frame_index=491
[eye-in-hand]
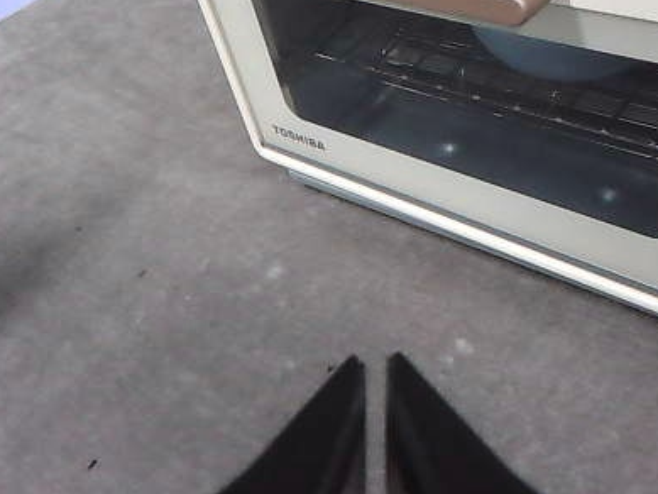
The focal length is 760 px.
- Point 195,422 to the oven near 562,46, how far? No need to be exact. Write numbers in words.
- twenty-five centimetres
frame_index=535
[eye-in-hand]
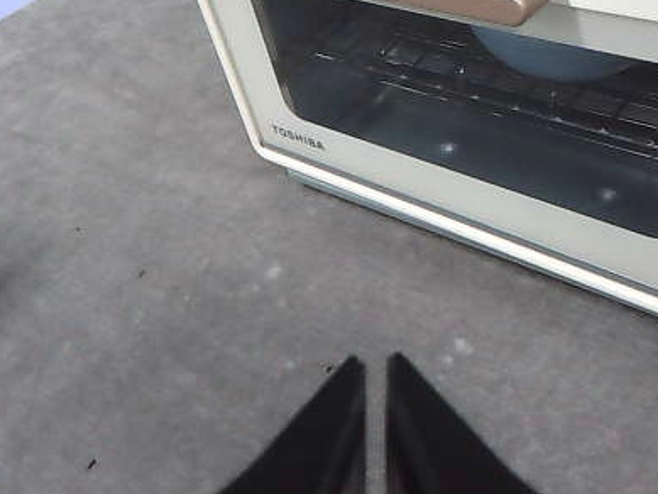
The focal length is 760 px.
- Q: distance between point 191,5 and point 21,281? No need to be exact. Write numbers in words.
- thirty-five centimetres
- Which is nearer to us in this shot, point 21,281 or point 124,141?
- point 21,281
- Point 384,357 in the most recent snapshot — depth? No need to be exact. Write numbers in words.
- thirty-nine centimetres
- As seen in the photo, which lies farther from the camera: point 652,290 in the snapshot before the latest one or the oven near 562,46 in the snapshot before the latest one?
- point 652,290 in the snapshot before the latest one
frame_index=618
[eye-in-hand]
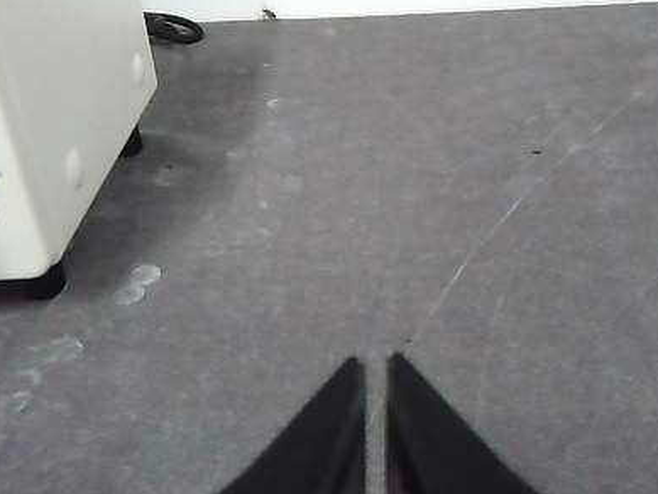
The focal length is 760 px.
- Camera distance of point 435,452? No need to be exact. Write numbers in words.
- nine centimetres
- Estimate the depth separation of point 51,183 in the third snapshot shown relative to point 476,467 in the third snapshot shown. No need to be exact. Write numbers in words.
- twenty-five centimetres
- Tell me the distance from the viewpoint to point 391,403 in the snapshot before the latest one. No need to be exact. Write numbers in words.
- ten centimetres
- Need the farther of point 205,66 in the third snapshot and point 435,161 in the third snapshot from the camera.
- point 205,66 in the third snapshot
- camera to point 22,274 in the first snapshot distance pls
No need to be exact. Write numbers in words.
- fifty centimetres
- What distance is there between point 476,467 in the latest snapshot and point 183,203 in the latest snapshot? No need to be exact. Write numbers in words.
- thirty-six centimetres
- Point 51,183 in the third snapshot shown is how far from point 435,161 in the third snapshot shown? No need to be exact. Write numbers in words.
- twenty-two centimetres
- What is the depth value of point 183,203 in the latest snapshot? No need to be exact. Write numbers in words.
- forty-three centimetres
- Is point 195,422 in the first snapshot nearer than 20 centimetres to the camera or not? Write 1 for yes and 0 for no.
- 0
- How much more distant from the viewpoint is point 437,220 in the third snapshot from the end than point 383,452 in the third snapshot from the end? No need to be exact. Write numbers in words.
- six centimetres
